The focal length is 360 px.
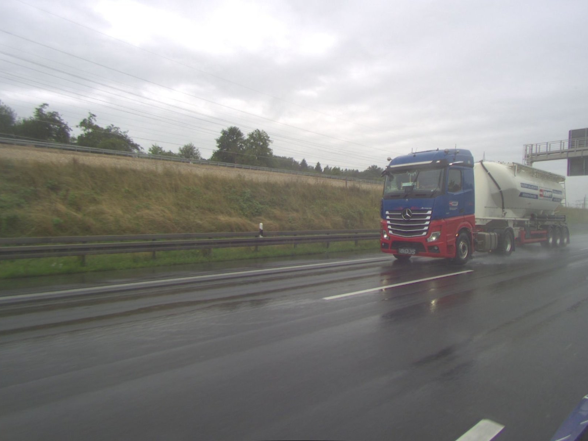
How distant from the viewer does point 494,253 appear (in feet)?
42.2

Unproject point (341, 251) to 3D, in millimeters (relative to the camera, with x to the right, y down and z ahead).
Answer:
(2196, 1386, 16801)

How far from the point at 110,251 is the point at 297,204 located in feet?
41.7

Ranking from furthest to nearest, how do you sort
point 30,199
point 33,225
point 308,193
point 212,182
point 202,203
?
point 308,193, point 212,182, point 202,203, point 30,199, point 33,225

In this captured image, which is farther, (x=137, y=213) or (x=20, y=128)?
(x=20, y=128)

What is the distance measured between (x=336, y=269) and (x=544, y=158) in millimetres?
39328

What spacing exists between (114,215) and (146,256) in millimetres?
3159

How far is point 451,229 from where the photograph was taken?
11.1 m

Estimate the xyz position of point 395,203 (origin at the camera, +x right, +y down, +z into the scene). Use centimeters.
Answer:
(350, -56, 1246)

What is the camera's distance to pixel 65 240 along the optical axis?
10468 millimetres

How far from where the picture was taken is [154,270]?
470 inches

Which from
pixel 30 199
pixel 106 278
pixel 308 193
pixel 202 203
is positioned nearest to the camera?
pixel 106 278

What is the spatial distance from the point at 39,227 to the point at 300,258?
9008 millimetres

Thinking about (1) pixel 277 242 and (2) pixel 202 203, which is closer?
(1) pixel 277 242

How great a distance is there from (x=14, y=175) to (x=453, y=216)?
55.2 feet

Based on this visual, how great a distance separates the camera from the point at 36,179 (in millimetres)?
15294

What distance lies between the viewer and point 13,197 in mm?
13523

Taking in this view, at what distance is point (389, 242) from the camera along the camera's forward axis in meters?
12.9

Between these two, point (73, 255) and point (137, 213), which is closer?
point (73, 255)

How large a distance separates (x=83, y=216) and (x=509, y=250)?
1559 centimetres

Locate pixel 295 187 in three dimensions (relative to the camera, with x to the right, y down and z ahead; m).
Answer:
(0.11, -2.26, 25.70)

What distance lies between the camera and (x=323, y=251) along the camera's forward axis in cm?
1585

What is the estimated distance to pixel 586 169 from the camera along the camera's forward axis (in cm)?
3655
